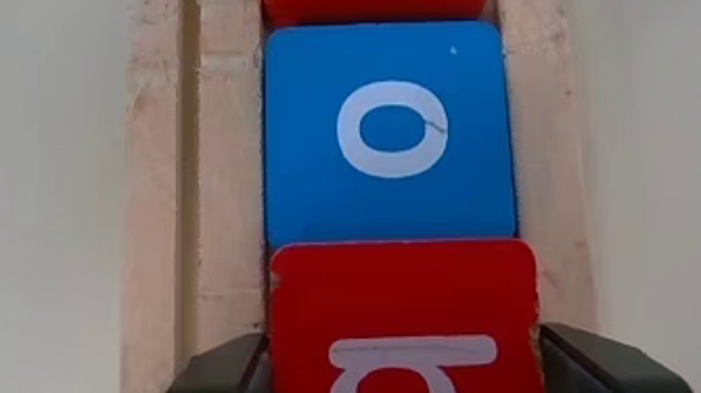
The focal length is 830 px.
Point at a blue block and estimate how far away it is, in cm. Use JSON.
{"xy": [388, 141], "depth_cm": 11.2}
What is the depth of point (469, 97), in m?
0.113
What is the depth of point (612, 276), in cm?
10.9
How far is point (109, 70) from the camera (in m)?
0.124
